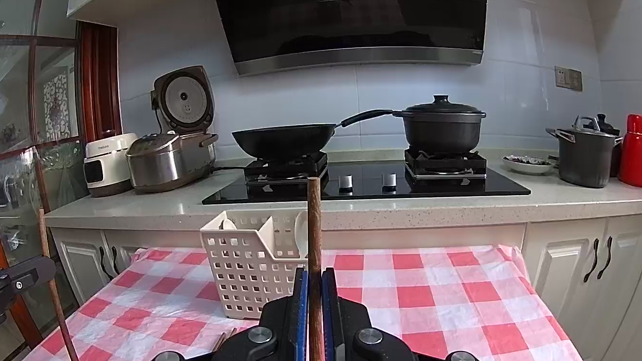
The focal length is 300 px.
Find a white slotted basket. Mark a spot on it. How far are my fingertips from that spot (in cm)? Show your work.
Where the fingertips would meet: at (316, 287), depth ≈ 12.9 cm
White slotted basket: at (254, 261), depth ≈ 37.8 cm
Ahead = object depth − fingertip depth = 37.8 − 12.9 = 24.9 cm
Right of the fingertips ≈ -7.9 cm
Down from the fingertips ≈ 3.7 cm
Total distance = √(ahead² + right² + down²) = √(24.9² + (-7.9)² + 3.7²) = 26.4 cm
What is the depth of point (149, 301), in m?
0.464
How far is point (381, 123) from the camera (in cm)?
110.3
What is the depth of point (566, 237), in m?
0.529
